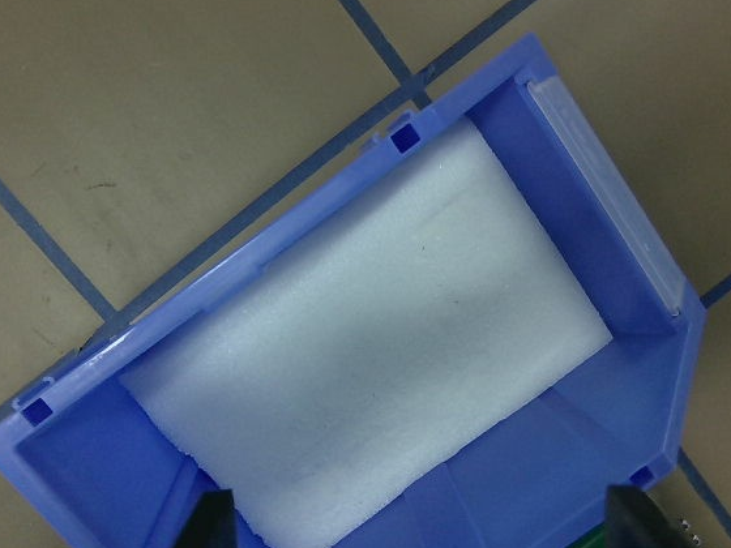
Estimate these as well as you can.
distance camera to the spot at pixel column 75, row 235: 37.2 centimetres
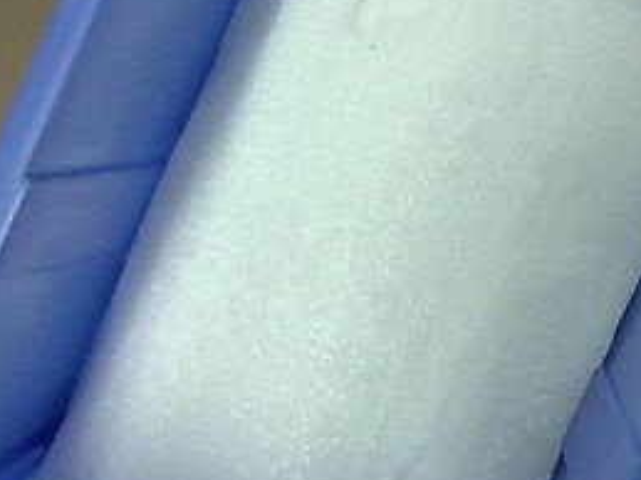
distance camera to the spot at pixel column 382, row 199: 41.5 centimetres
